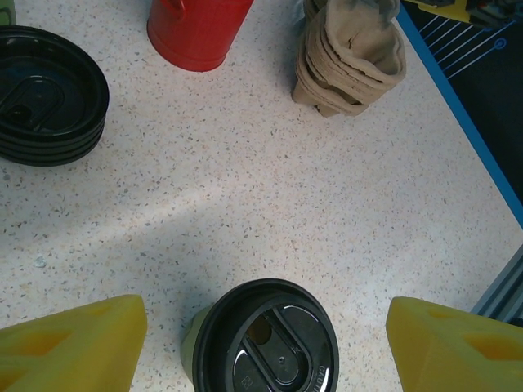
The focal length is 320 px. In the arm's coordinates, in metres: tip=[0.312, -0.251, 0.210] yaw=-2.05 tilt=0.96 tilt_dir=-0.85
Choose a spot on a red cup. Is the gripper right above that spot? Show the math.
Red cup: at (193, 33)
Where the gripper would land: (155, 321)
Gap right in the picture ≈ -0.008 m (measured parallel to the ground, though from here the point appears right of the landing spot)
Gap up in the picture ≈ 0.254 m
Picture right, in the arm's axes = (cos(yaw), sin(yaw)) = (cos(-2.05), sin(-2.05)) = (-0.461, -0.887)
Picture up, in the arm's axes = (-sin(yaw), cos(yaw)) = (0.887, -0.461)
Move = gap right * picture right + gap up * picture up = -0.008 * (-0.461, -0.887) + 0.254 * (0.887, -0.461) = (0.229, -0.110) m
Goal = tip + move = (0.312, -0.251) + (0.229, -0.110) = (0.541, -0.361) m
Distance to move = sqrt(0.229^2 + (-0.110)^2) = 0.254 m
Lined up (within 0.02 m)? 0.254 >= 0.02, so no
